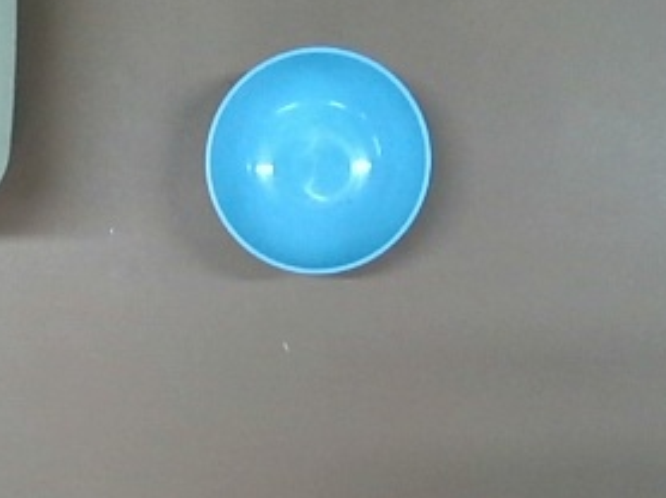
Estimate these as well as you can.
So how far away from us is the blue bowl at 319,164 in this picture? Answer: It's 59.9 centimetres away.
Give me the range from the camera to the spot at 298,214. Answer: The camera is 59.7 centimetres from the spot at 298,214.
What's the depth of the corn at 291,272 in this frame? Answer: I don't see the corn anywhere in the frame.
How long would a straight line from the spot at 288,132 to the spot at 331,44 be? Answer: approx 7.2 centimetres
